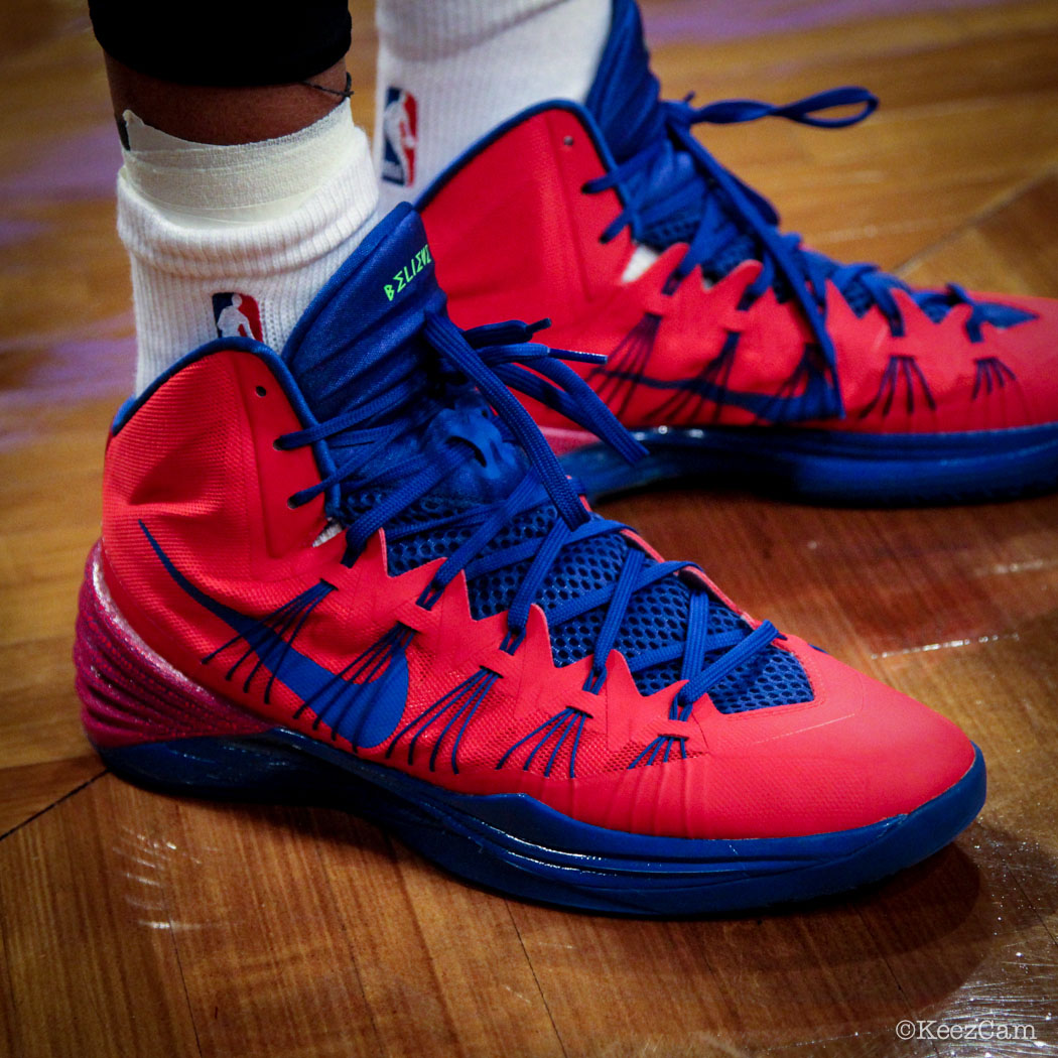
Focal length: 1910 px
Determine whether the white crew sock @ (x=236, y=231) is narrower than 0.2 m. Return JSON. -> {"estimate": true}
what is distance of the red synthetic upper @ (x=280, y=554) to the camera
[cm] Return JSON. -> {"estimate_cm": 64.1}
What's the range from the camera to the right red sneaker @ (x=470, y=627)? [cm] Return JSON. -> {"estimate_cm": 64.5}
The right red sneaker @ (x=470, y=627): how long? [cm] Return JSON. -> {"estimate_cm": 30.8}
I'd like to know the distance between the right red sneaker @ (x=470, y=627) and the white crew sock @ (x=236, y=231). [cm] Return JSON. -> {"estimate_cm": 15.3}
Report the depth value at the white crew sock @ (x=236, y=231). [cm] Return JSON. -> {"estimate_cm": 59.5}
